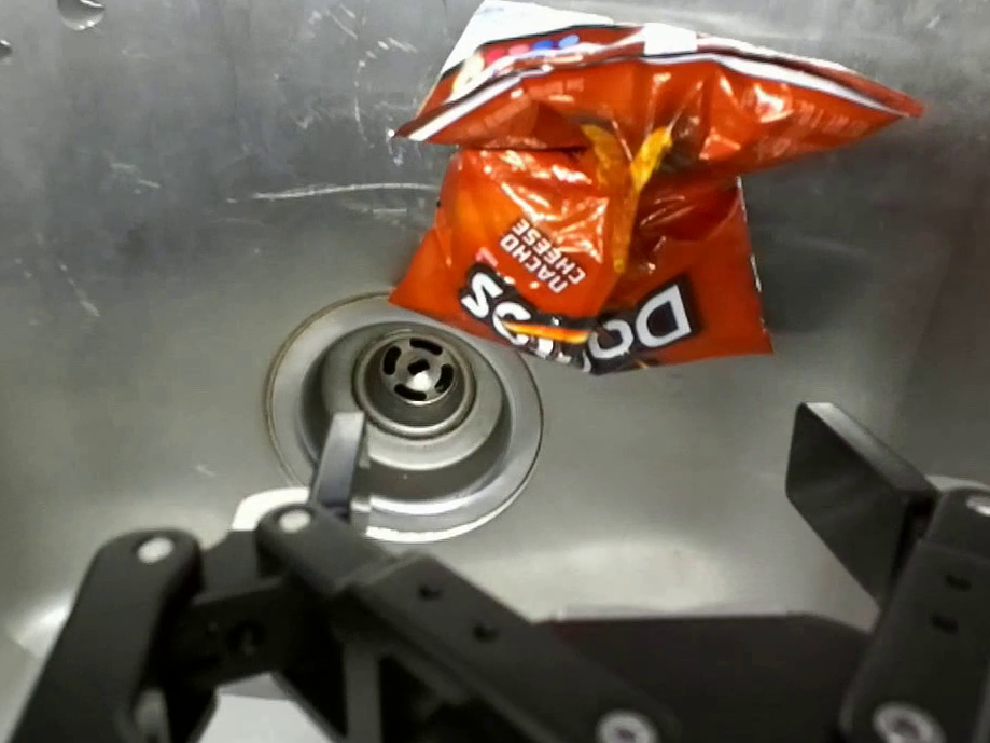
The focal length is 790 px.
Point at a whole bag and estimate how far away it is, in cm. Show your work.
Location: (585, 224)
Opposite edges: (599, 374), (680, 27)
Apparent size = √((680 − 599)² + (374 − 27)²) = 356 px
Actual size ≈ 10.4 cm
Depth = focal length × actual size ÷ apparent size = 790 × 10.4 ÷ 356 = 23.1 cm
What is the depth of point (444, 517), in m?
0.348
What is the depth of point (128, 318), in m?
0.310
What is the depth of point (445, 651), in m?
0.081
